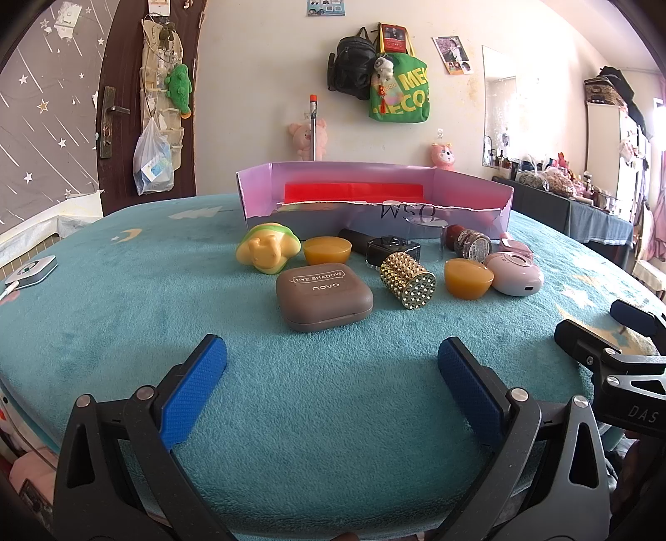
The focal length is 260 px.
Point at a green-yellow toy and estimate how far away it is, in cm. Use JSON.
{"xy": [267, 246], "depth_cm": 16.6}
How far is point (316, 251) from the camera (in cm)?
18.3
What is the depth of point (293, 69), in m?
1.055
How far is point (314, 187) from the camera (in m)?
0.414
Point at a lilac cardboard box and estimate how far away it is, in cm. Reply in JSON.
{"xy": [470, 202], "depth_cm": 34.0}
